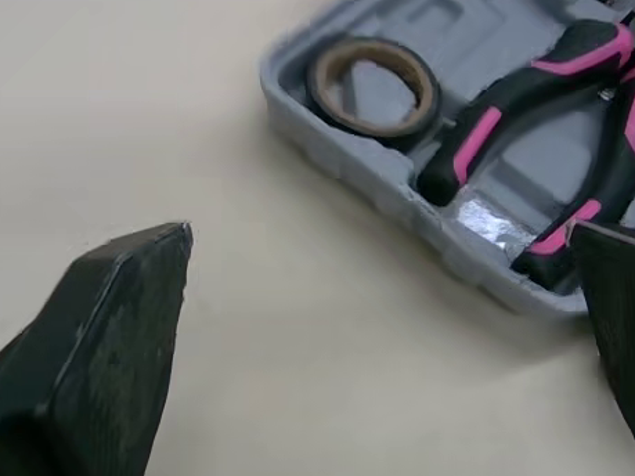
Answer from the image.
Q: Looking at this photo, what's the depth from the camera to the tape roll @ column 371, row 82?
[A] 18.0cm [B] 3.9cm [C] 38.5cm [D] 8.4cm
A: A
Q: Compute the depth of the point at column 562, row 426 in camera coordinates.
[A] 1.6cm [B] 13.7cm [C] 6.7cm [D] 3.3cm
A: B
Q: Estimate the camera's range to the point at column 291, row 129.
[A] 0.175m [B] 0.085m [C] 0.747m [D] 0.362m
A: A
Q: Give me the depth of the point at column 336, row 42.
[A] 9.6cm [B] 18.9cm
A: B
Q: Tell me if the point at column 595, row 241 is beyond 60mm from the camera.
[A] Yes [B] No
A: A
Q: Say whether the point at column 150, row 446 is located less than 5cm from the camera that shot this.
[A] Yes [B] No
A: B
